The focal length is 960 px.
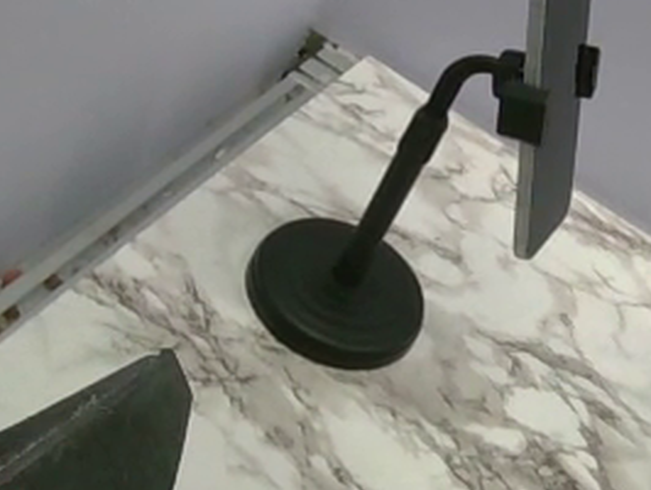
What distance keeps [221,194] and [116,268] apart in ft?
0.325

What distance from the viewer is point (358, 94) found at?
77.6cm

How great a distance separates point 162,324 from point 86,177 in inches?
4.52

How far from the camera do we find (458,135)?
78.7 cm

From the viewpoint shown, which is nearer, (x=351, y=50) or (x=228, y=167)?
(x=228, y=167)

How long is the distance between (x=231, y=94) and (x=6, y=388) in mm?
331

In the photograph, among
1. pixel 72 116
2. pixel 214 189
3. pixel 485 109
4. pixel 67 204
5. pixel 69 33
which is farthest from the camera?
pixel 485 109

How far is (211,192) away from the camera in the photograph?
2.095 feet

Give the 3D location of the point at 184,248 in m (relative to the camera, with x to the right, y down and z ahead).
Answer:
(-0.081, 0.002, 0.595)

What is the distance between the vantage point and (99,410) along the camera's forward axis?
0.409ft

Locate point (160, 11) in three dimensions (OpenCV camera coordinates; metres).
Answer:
(-0.091, -0.132, 0.569)

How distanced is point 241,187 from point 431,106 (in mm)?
189

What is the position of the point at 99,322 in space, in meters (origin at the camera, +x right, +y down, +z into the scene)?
(-0.118, 0.041, 0.538)

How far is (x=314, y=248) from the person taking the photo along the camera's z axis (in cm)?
60.8

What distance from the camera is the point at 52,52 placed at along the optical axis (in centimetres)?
49.5

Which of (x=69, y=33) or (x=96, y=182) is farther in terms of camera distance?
(x=96, y=182)

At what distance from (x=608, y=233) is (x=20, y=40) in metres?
0.482

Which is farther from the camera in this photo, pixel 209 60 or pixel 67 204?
pixel 209 60

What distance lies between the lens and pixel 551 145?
0.460 meters

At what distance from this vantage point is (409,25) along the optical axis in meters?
0.807

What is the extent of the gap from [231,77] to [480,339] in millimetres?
274

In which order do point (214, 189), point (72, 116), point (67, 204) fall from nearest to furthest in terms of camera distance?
point (72, 116)
point (67, 204)
point (214, 189)

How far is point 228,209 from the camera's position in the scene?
63.3 cm
